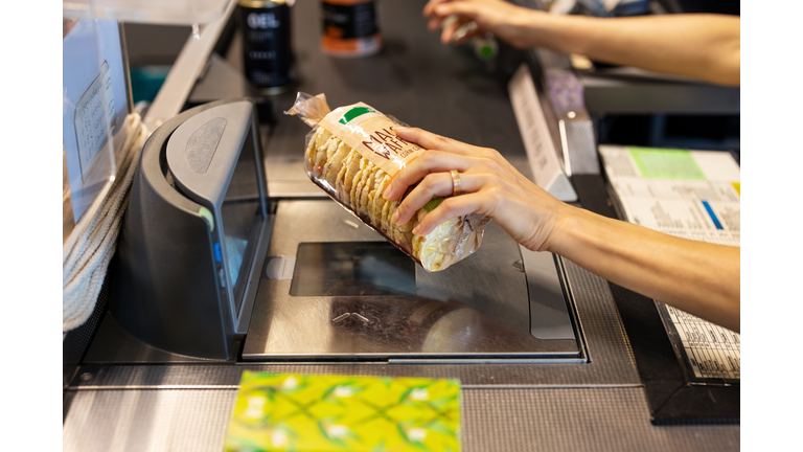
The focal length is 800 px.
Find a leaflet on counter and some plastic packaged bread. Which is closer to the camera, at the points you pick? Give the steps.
Leaflet on counter: at (685, 215), depth ~ 89.1 cm
Plastic packaged bread: at (369, 170), depth ~ 71.1 cm
Depths: 71.1 < 89.1
Answer: plastic packaged bread
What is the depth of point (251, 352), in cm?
71.2
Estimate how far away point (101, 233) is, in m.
0.701
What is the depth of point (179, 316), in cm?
69.5
